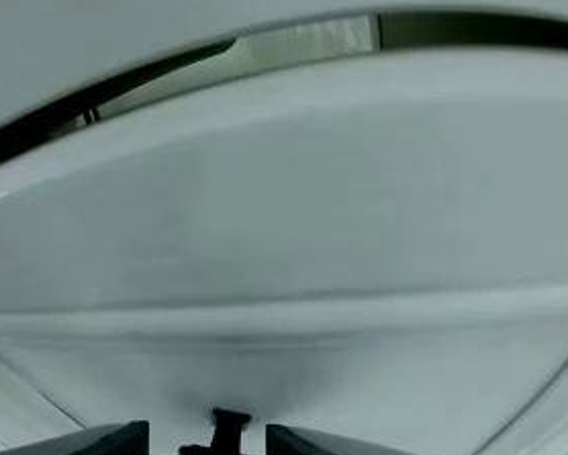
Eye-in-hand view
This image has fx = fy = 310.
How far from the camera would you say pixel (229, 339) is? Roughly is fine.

It's roughly 8 centimetres from the lens.

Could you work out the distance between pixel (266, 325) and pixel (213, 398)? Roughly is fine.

They're about 5 centimetres apart.

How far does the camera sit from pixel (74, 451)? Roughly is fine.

Approximately 5 centimetres.

